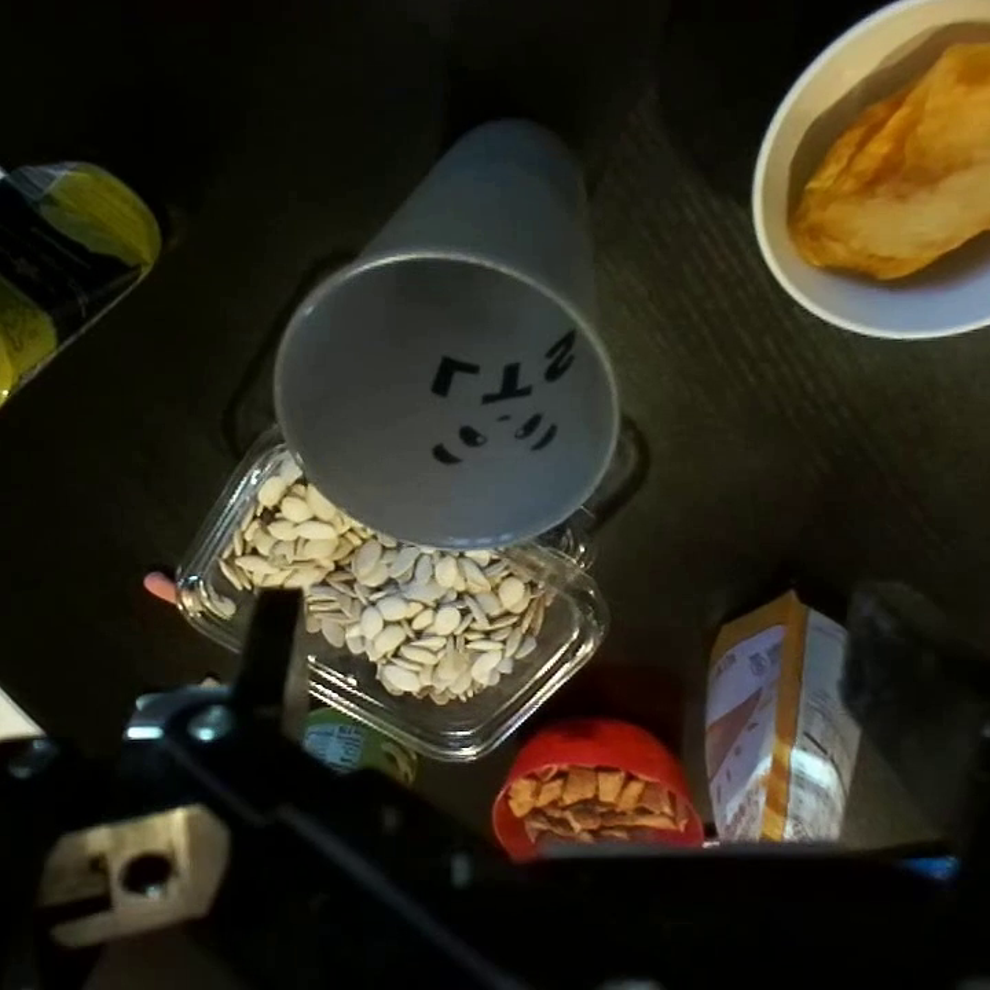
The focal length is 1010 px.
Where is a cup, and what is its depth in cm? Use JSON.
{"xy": [443, 369], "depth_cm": 37.3}
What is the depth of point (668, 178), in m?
0.402
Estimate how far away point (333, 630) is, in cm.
51.9
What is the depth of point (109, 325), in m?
0.503
